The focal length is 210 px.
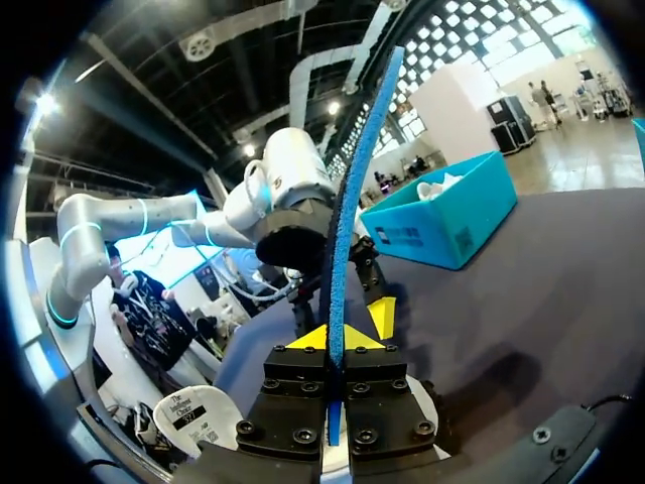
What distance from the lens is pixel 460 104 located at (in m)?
3.579

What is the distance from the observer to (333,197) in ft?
0.993

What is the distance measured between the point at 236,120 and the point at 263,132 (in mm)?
1268

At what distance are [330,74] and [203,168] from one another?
15.753 feet

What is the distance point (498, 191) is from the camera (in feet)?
1.186

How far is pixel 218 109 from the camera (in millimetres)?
4058

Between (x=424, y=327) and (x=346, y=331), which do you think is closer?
(x=346, y=331)

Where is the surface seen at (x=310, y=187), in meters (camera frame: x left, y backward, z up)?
(0.035, -0.280, 0.083)

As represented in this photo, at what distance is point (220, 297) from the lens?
3.766 metres

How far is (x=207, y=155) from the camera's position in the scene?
5289 mm

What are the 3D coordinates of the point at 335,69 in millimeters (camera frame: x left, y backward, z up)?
(52, -4704, 5370)

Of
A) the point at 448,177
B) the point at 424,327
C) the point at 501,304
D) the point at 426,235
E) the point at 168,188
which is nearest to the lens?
the point at 501,304

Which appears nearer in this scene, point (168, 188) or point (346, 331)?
point (346, 331)

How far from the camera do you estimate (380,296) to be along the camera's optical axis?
0.632 ft

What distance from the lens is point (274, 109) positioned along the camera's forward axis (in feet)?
17.316

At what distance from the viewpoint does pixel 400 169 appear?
6.758m

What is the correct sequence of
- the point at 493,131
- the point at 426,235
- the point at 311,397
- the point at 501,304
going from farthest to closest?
the point at 493,131, the point at 426,235, the point at 501,304, the point at 311,397

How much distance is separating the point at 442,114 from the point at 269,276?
5.542 m

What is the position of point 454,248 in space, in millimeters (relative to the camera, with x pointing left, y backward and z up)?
(-207, -336, -1)

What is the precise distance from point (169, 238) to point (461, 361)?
2048mm

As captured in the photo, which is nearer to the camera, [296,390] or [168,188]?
[296,390]

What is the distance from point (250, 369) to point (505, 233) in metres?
0.651

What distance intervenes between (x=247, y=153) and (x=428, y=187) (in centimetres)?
711.4
